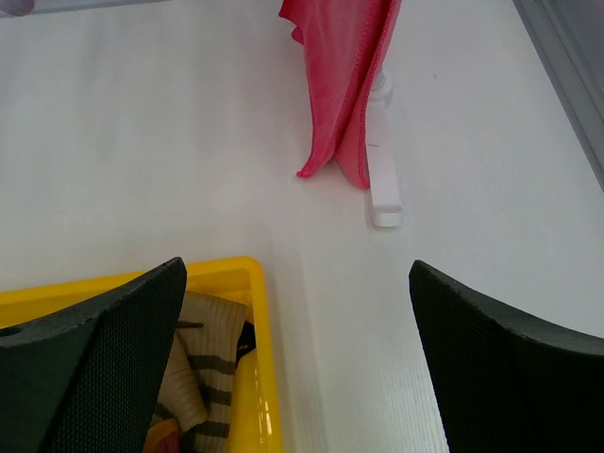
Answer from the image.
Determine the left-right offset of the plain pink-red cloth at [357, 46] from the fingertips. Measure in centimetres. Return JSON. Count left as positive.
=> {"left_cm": -4.0}
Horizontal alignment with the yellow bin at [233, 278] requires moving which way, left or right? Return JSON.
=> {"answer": "left"}
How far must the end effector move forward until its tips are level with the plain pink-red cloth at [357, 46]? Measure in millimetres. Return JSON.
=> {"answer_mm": 181}
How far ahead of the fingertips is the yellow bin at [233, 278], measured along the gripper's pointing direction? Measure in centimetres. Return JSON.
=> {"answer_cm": 9.5}
